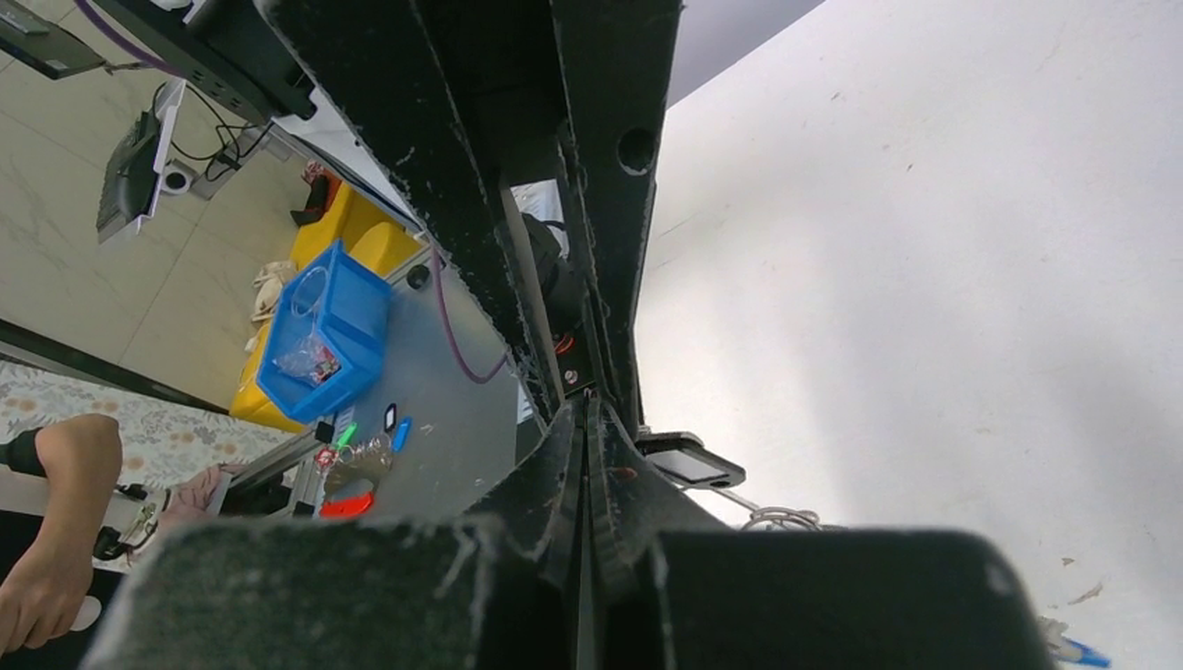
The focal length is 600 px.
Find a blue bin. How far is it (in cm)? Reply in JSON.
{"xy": [334, 300], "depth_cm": 86.2}
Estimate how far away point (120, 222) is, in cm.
72.7
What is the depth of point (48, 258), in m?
2.230
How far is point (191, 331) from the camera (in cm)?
258.4
